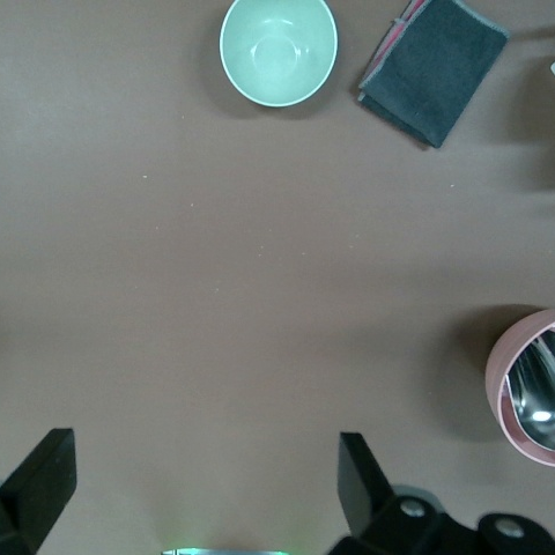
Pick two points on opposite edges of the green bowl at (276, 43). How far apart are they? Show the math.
True size ≈ 12.1 cm
Edge pixels: (221, 53), (335, 53)
Apparent size = 335 - 221 = 114 px
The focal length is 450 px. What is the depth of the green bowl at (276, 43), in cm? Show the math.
Distance = focal length × true size / apparent size = 450 × 12.1 / 114 = 47.8 cm
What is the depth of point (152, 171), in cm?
53.9
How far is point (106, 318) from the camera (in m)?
0.585
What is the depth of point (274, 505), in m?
0.650
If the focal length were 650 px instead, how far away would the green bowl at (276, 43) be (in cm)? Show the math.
Distance = focal length × true size / apparent size = 650 × 12.1 / 114 = 69.0 cm
